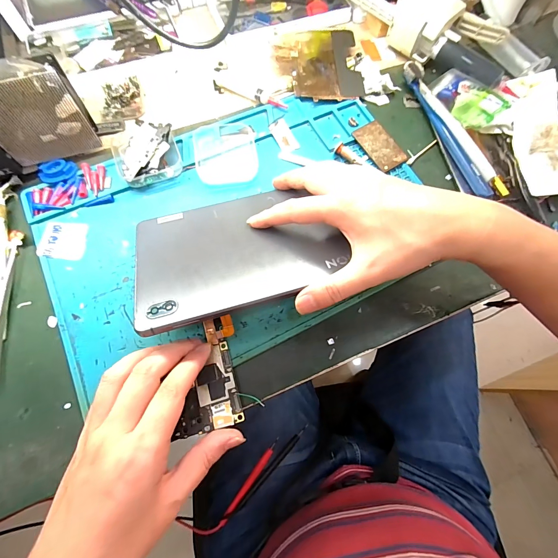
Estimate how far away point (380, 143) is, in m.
0.328
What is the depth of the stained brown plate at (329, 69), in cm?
36.5
